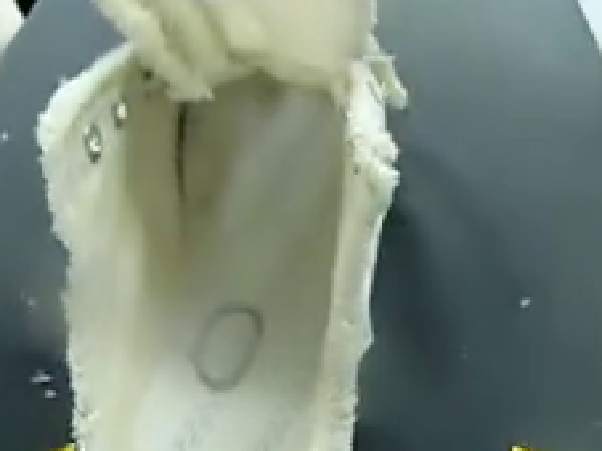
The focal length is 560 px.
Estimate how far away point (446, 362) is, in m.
0.212
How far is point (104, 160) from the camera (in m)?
0.152
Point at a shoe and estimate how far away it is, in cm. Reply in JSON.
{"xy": [216, 301], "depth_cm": 20.9}
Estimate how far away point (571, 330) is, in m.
0.221
